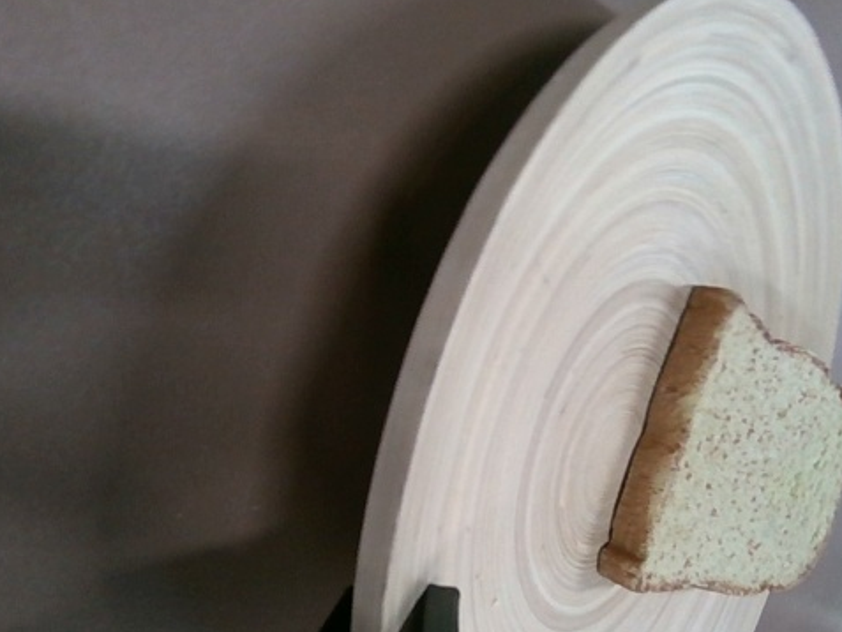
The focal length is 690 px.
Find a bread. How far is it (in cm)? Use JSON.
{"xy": [738, 449], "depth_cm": 28.4}
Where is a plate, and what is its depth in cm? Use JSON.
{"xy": [572, 405], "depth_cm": 22.1}
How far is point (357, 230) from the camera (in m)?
0.159
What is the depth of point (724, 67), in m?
0.196
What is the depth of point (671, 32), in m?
0.163
